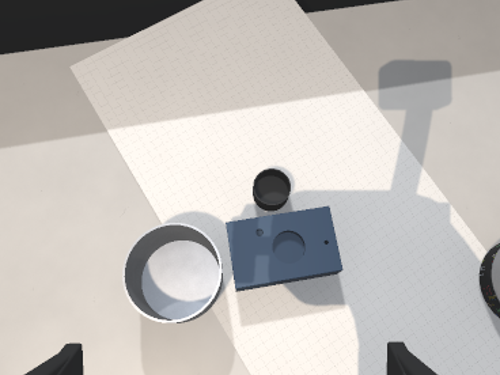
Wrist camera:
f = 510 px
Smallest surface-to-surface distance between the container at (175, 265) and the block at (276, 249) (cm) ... 0.9
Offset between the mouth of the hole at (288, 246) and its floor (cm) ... 0.9
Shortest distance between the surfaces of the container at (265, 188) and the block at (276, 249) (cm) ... 1.0
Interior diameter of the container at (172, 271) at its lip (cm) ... 7.7
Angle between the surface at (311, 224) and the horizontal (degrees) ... 0
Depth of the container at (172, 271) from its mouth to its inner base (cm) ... 6.3
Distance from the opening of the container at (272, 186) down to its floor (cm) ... 2.0
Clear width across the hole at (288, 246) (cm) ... 3.0
